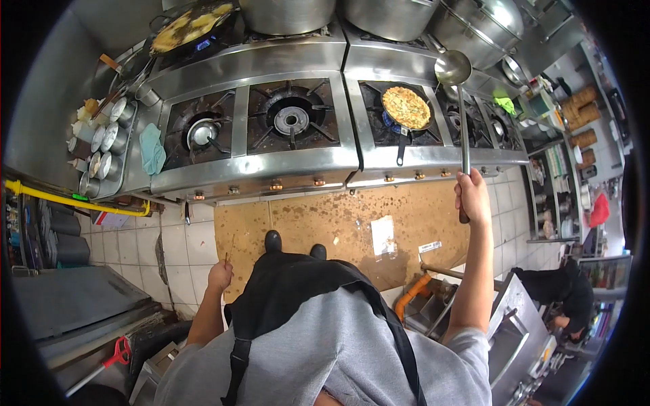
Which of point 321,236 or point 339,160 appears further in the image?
point 321,236

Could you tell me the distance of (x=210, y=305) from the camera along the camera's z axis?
0.427 metres

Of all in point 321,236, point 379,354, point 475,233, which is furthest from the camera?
point 321,236

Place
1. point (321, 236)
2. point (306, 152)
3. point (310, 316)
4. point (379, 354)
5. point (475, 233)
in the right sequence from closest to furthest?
point (379, 354)
point (310, 316)
point (475, 233)
point (306, 152)
point (321, 236)

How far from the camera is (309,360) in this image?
0.588 feet

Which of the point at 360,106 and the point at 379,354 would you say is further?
the point at 360,106

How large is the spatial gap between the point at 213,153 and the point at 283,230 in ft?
2.602

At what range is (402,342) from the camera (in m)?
0.203

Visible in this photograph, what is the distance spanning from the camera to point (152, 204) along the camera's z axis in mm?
1203

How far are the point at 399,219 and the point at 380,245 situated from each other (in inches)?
8.99

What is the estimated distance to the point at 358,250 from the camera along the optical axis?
1.334 m

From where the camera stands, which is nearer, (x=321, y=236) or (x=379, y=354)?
(x=379, y=354)

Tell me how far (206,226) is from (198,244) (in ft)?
0.485

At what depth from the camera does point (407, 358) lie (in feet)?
0.568

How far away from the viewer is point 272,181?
793mm

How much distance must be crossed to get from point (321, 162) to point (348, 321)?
502mm

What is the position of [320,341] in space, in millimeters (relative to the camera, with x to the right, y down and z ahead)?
(-1, 165, 206)

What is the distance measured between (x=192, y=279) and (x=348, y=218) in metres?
1.212

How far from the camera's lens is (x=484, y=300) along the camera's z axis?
0.266 meters

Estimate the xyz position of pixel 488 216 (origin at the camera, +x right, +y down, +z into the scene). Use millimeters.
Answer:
(318, 27, 301)

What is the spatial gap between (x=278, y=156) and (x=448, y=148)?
0.633 metres

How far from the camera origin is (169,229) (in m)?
1.260

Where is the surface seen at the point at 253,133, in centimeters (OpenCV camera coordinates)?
(-22.2, -22.5, 63.7)
